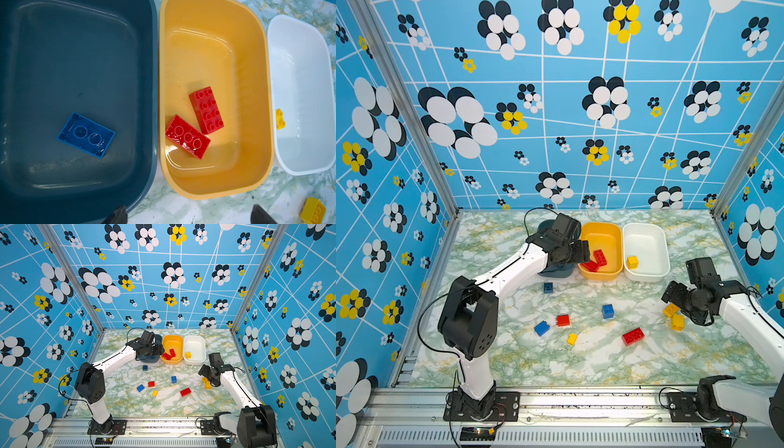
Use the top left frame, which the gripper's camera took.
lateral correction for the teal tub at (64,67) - left
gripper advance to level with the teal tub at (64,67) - 13.6 centimeters
